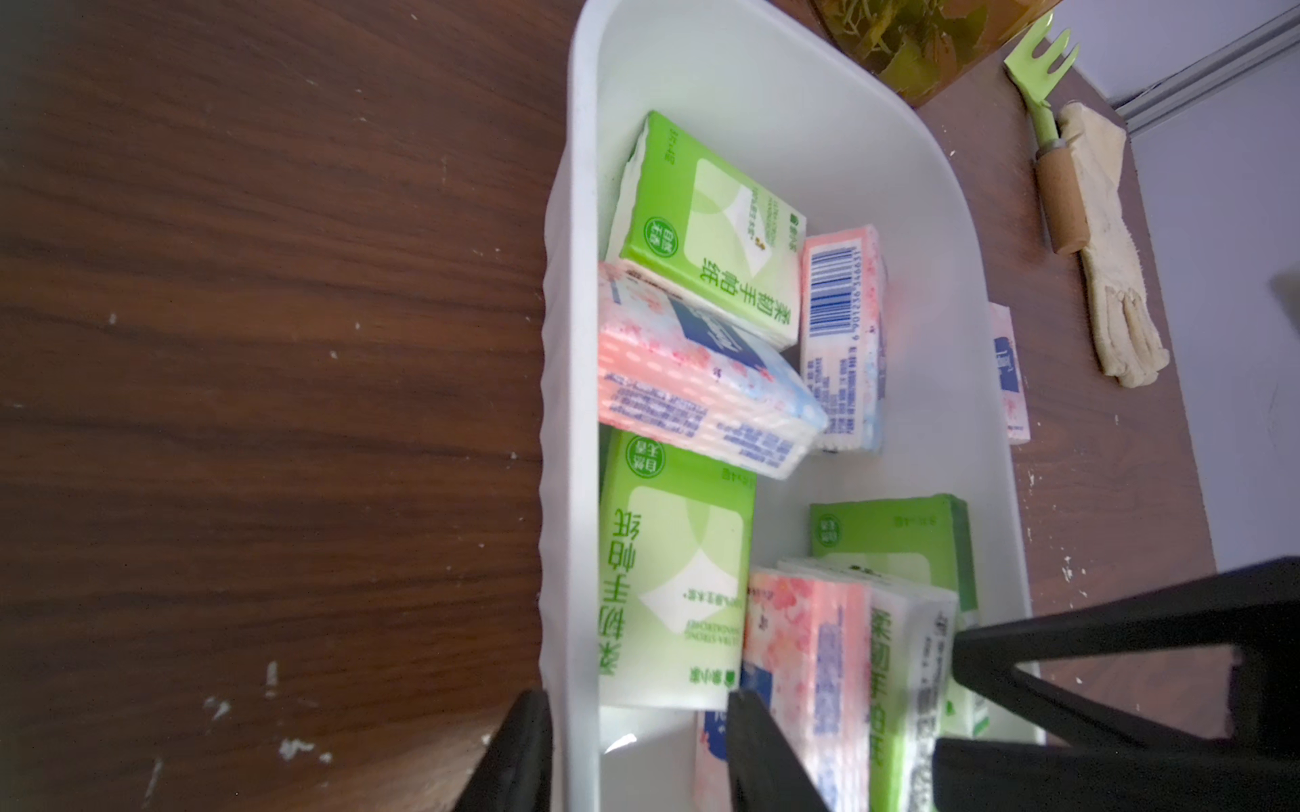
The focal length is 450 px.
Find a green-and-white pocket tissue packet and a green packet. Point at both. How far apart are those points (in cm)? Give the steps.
Green-and-white pocket tissue packet: at (706, 235), depth ≈ 15.7 cm
Green packet: at (674, 500), depth ≈ 13.5 cm
Gap across the image ≈ 8.4 cm
Depth gap = 15.7 - 13.5 = 2.2 cm
Total distance = √(gap across the image² + depth gap²) = √(8.4² + 2.2²) = 8.7 cm
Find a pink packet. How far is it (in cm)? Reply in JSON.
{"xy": [806, 666], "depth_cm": 12.7}
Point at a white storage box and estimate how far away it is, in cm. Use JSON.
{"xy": [720, 63], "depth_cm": 14.1}
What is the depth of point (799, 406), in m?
0.138
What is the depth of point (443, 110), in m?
0.149
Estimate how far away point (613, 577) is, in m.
0.124
